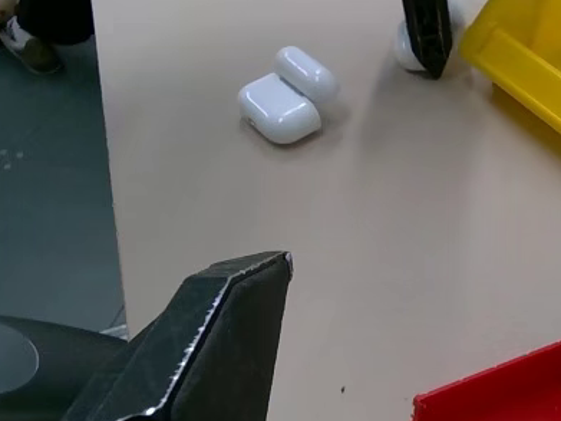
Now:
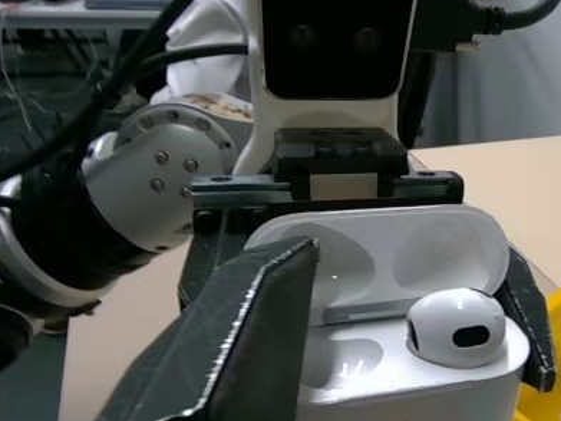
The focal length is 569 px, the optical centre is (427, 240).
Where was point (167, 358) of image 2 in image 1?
on the gripper
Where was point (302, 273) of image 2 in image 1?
on the gripper
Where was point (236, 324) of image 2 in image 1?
on the gripper
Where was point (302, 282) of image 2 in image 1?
on the gripper
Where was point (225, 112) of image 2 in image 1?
out of view
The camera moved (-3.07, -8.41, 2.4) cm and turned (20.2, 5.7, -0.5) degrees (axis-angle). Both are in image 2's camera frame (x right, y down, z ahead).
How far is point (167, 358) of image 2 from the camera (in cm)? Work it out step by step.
In image 1: it moves with the camera, so can't triangulate
Estimated depth ≈ 6.2 cm
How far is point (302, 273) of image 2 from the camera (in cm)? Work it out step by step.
In image 1: it moves with the camera, so can't triangulate
Estimated depth ≈ 8.8 cm
